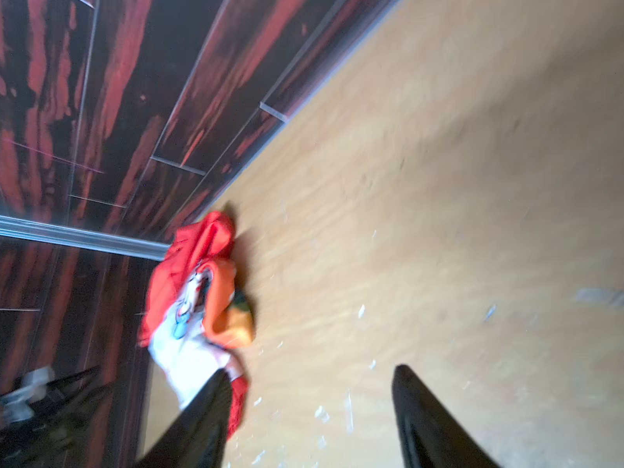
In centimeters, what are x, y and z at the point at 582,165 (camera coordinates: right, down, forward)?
(17.0, -4.0, 16.6)

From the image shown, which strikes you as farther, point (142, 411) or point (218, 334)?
point (142, 411)

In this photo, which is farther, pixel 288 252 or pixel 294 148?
pixel 294 148

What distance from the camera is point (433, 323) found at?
21.2 centimetres

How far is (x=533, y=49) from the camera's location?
0.20 m

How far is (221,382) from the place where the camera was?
0.279 feet

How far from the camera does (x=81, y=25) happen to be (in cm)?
31.0

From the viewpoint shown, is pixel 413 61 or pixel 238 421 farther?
pixel 238 421

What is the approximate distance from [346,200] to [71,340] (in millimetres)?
847

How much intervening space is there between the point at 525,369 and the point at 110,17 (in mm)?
514

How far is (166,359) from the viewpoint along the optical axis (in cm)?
45.2

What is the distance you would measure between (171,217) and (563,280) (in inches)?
31.79

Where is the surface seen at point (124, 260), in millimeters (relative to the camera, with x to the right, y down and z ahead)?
(-611, 81, 845)

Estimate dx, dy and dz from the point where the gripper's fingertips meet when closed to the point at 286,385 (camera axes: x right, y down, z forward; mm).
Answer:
(-29, 124, 226)

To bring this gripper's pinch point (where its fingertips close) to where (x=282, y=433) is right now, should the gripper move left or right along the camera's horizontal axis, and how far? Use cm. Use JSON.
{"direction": "left", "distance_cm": 3.2}

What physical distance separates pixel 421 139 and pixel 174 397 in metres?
0.66

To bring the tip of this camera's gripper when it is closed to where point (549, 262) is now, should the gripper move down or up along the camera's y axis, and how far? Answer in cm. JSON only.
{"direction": "up", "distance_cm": 3.2}

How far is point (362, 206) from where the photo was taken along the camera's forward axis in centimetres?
29.0

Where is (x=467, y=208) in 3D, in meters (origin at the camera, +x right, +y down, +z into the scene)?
(0.124, -0.020, 0.211)

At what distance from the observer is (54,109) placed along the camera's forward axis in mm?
401

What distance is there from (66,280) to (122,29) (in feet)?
2.34

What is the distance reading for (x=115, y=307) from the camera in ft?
2.58

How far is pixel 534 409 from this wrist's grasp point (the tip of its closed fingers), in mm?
161

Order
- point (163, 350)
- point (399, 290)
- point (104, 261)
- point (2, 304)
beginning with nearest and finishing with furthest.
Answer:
1. point (399, 290)
2. point (163, 350)
3. point (2, 304)
4. point (104, 261)

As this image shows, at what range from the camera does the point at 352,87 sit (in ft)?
1.12

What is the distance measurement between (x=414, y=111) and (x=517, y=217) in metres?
0.14

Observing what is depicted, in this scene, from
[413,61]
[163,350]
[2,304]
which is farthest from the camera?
[2,304]
